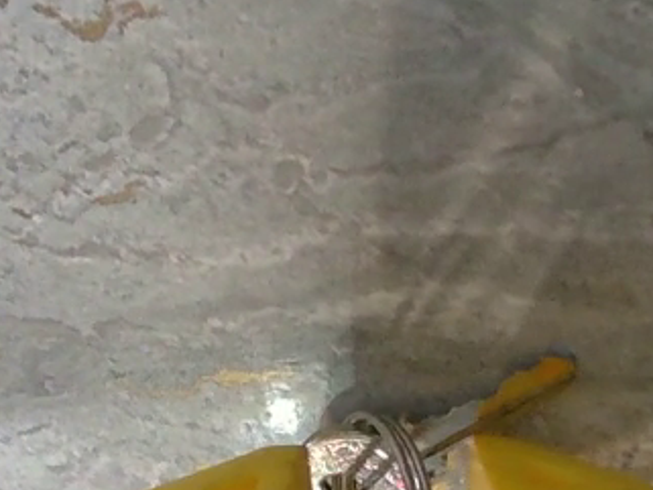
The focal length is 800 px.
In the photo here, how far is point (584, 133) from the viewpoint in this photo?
0.072m

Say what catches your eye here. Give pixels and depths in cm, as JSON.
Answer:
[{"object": "key", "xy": [515, 391], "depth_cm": 8.8}]

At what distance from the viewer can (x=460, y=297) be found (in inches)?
3.38

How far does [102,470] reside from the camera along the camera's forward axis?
0.124 metres

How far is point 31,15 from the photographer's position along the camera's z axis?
0.090 meters

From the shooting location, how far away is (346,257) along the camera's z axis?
0.089m

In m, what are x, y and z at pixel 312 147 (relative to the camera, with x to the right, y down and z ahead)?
(-0.001, -0.010, 0.084)

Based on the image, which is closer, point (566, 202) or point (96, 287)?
point (566, 202)

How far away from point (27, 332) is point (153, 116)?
4.3 centimetres

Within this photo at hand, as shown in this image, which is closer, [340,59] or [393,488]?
[340,59]

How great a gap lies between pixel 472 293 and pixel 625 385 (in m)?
0.019

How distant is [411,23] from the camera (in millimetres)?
74

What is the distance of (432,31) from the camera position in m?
0.073

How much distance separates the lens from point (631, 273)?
0.252 ft

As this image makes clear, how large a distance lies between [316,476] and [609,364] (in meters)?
0.042

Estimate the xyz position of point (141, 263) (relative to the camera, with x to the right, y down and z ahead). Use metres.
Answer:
(-0.023, 0.002, 0.102)
